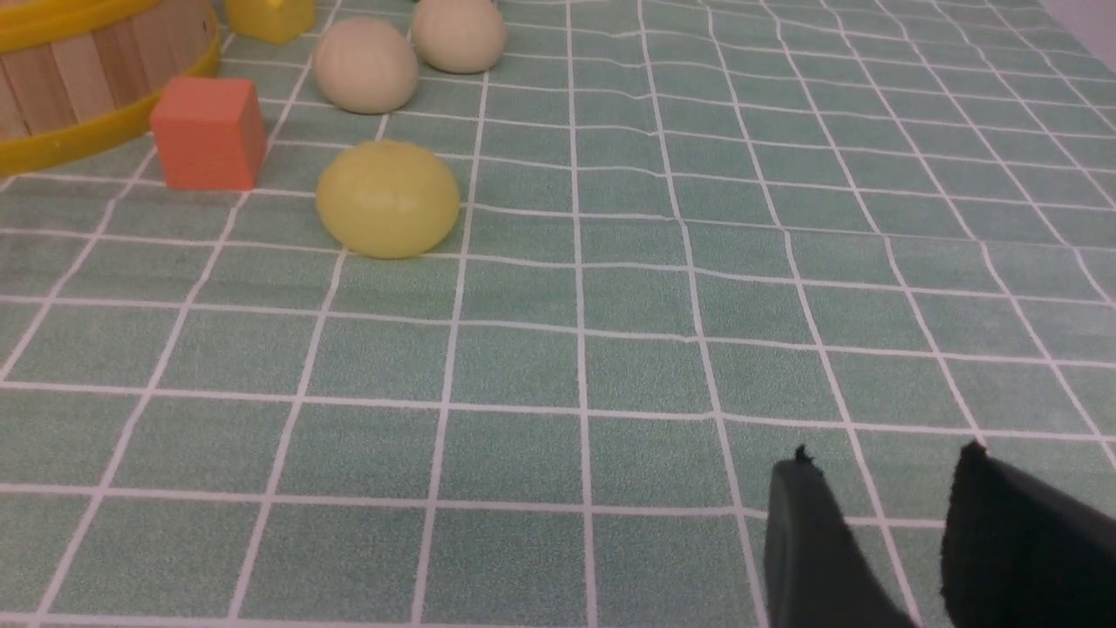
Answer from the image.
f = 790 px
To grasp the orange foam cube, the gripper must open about 4.7 cm.
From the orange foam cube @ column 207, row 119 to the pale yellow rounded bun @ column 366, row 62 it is 9.4 cm.
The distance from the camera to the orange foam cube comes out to 32.5 cm.
